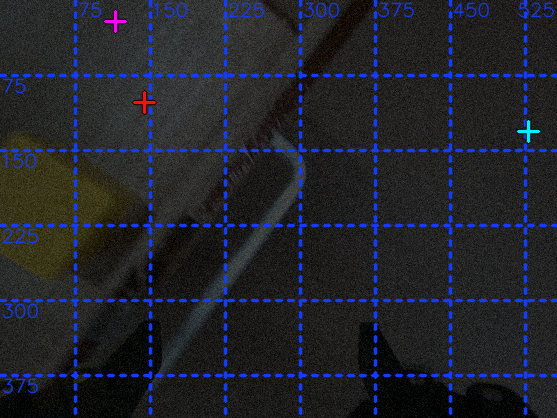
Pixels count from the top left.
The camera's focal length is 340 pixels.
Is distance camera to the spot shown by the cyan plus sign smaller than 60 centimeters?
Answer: yep
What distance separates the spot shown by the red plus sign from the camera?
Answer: roughly 20 centimeters
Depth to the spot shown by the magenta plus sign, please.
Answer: roughly 19 centimeters
